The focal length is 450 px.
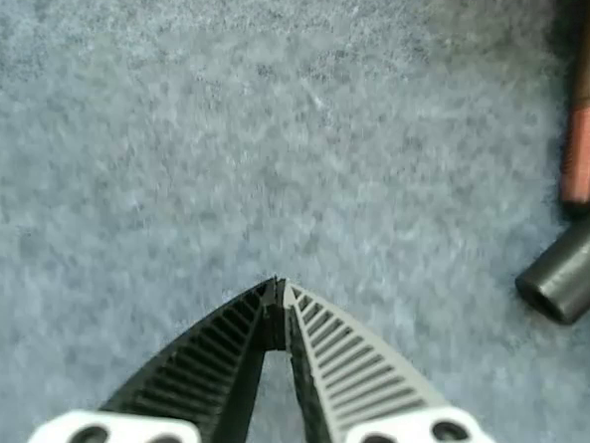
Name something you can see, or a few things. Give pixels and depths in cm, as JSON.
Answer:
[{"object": "loose sleeve", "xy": [572, 263], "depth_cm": 11.1}]

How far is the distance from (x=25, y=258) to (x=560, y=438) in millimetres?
161

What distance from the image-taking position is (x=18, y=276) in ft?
0.445

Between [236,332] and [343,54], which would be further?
[343,54]

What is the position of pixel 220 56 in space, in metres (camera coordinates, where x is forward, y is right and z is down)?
(0.136, -0.022, -0.050)

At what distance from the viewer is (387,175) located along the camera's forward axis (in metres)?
0.129

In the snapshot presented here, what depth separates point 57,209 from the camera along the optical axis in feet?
0.447

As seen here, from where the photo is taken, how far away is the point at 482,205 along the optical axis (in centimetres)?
12.7

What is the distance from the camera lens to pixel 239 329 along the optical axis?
4.24 inches

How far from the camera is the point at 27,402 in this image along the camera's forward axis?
132 millimetres

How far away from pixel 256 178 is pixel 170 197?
0.026 meters

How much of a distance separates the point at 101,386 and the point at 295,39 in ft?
0.382

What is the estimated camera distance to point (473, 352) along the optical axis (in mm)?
124

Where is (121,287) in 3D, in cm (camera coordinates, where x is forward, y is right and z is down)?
(13.3, -5.1, 1.9)

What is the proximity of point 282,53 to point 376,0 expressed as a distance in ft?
0.105

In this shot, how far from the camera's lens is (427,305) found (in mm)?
126

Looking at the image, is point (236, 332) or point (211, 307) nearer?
point (236, 332)
